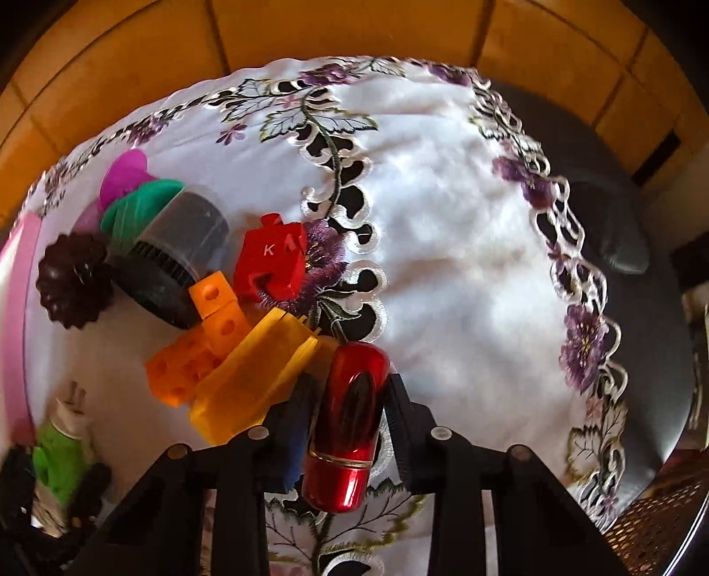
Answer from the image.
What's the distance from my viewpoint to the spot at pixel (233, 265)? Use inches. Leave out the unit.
5.6
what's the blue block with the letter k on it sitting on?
the block with the k is actually red, and it's sitting on a white embroidered tablecloth.
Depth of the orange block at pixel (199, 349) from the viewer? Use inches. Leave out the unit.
4.2
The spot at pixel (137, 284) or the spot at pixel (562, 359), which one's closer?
spot at pixel (137, 284)
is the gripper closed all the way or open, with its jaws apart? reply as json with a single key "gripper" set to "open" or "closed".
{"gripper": "open"}
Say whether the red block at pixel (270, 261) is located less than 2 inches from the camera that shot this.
No.
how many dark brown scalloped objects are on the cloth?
there is one dark brown scalloped object on the cloth.
